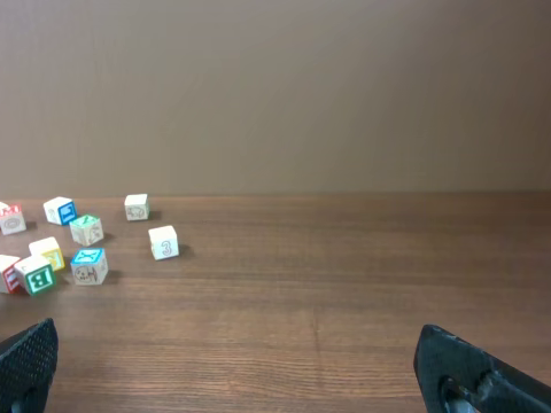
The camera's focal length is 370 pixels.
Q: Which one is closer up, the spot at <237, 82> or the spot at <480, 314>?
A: spot at <480, 314>
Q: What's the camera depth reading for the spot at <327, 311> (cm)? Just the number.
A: 38.0
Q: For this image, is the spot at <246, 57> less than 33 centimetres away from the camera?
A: no
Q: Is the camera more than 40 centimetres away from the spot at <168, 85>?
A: yes
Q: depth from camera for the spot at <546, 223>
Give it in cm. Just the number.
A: 56.9
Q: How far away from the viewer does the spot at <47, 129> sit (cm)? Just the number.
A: 56.5
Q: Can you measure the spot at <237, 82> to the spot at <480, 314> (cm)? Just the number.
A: 43.0
